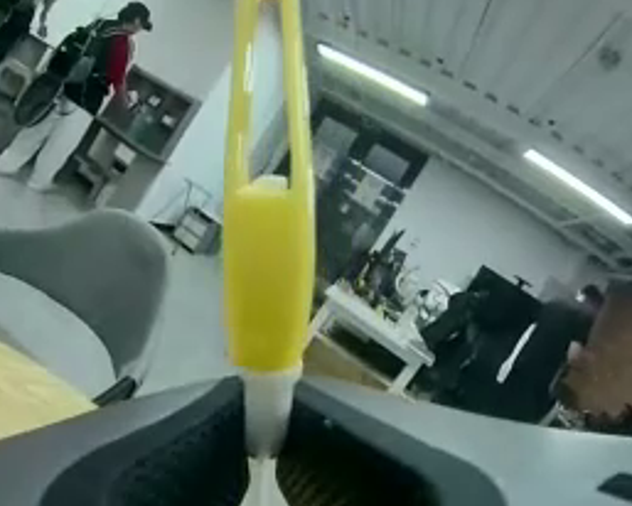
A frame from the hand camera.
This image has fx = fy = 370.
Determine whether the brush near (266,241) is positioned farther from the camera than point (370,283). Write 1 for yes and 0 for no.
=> 0
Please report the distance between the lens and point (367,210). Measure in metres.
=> 4.967 m
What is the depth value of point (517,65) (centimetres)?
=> 266.4 cm
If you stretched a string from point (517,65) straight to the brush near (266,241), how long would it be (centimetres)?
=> 341.4 cm
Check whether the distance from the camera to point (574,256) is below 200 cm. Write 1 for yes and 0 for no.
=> 0
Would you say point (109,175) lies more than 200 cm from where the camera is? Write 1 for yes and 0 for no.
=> 1
